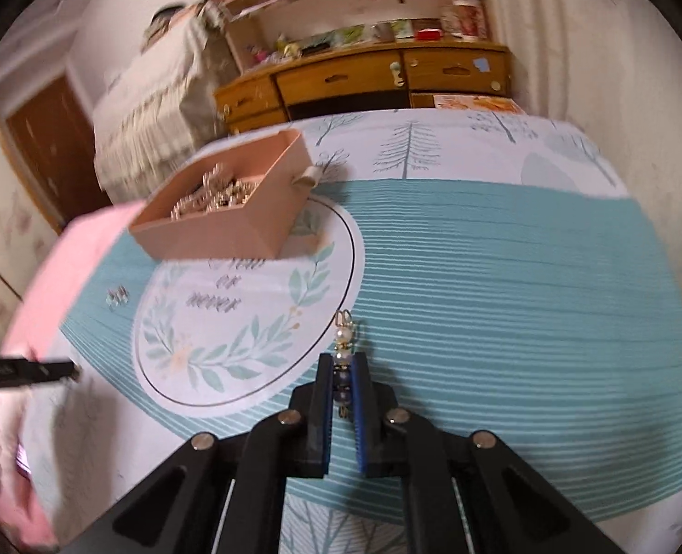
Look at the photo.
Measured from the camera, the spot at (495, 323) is 12.6 centimetres away.
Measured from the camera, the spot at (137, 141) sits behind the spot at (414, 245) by 102.9 centimetres.
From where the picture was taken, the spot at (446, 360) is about 12.1 centimetres away.
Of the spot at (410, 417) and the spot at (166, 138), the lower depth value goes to the spot at (410, 417).
